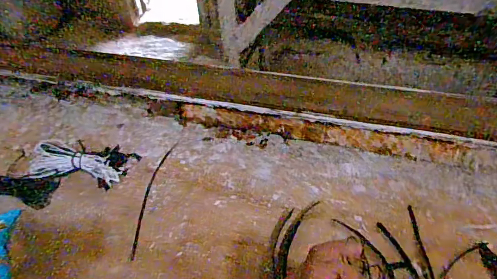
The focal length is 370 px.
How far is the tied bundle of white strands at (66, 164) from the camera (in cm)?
57.2
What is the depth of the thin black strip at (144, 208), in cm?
56.2
